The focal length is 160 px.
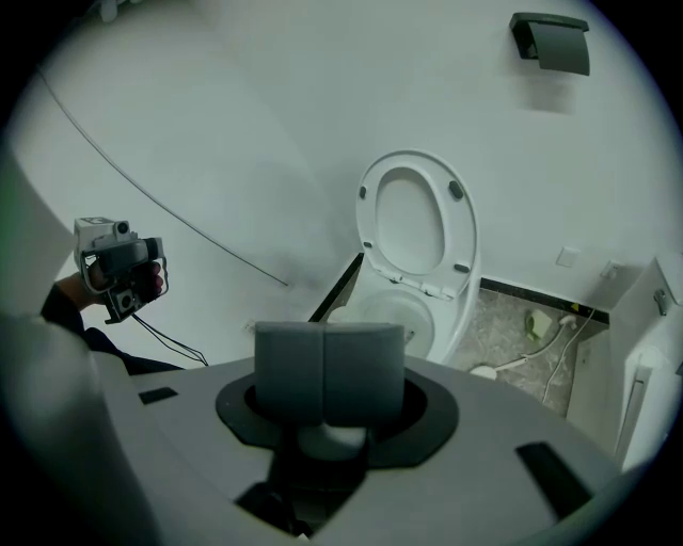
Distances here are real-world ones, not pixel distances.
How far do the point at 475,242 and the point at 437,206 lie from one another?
0.123m

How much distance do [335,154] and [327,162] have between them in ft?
0.280

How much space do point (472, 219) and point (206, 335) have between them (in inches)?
44.36

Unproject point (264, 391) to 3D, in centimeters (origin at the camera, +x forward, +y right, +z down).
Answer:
(5.8, -3.5, 5.5)

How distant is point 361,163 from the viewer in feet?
2.198

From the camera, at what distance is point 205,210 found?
573mm

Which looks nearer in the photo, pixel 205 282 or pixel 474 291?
pixel 474 291

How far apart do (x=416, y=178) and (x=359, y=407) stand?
0.425 metres

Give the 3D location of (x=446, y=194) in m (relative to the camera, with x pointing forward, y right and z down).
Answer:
(0.287, 0.222, -0.161)

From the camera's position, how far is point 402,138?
47.8 centimetres

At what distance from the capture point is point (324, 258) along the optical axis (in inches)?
43.64

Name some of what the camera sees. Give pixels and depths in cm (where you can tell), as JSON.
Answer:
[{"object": "bowl", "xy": [397, 311], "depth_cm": 64.3}, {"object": "dark fixture", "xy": [550, 41]}]

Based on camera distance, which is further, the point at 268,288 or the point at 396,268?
the point at 268,288

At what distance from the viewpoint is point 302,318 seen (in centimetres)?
106.2

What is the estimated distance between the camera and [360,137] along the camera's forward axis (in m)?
0.565

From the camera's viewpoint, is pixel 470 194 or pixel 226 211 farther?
pixel 226 211

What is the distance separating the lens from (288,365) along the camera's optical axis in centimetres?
6.1

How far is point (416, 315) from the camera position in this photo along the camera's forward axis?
22.39 inches
